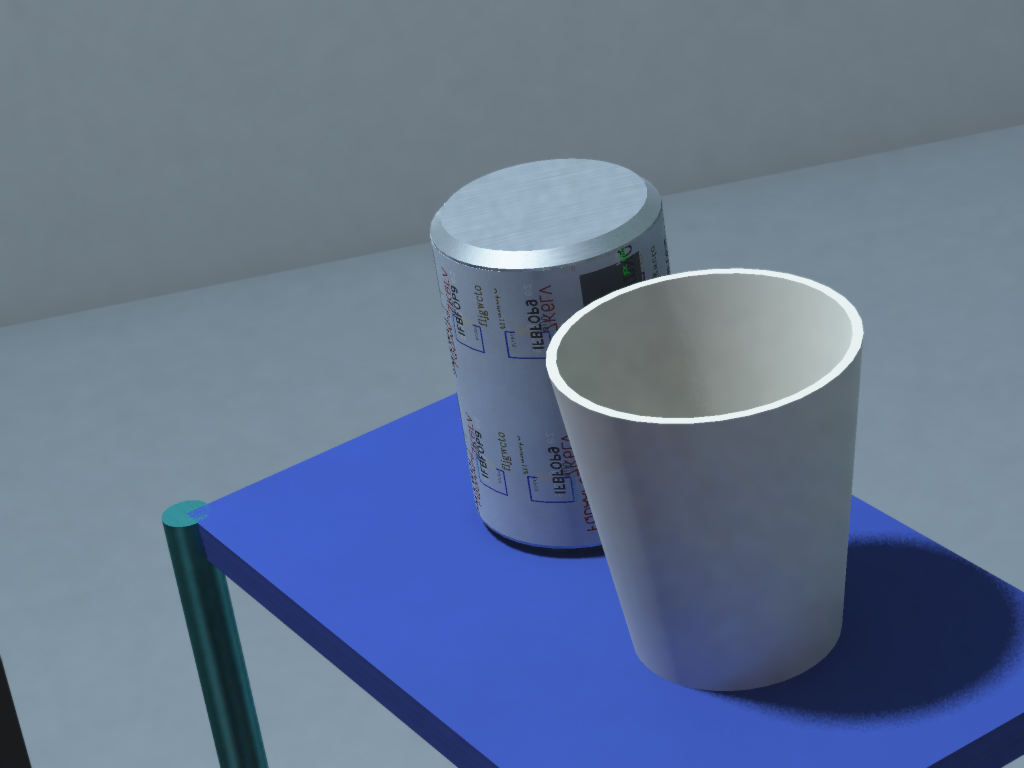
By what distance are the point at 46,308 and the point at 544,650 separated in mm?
3816

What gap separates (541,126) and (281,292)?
20.55 inches

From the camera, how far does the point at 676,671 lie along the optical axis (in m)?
0.80

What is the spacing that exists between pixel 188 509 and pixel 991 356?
3188 mm

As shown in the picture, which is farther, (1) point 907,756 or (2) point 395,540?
(2) point 395,540

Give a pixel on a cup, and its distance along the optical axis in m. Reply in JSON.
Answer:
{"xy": [720, 489], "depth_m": 0.749}

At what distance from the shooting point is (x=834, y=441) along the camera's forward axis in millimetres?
759

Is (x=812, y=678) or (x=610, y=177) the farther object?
(x=610, y=177)

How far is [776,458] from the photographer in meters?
0.75

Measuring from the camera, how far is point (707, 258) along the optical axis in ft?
14.49

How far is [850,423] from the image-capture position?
30.20 inches

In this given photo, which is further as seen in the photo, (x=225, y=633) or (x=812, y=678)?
(x=225, y=633)

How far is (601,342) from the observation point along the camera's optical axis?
80.6 centimetres

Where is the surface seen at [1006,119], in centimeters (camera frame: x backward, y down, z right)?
(-469.2, -46.2, 86.4)

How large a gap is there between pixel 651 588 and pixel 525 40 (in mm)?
3746

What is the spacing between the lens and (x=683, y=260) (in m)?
4.42

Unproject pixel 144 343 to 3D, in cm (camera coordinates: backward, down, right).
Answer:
(-442.8, -6.7, -60.6)

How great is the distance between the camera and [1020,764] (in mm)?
3161
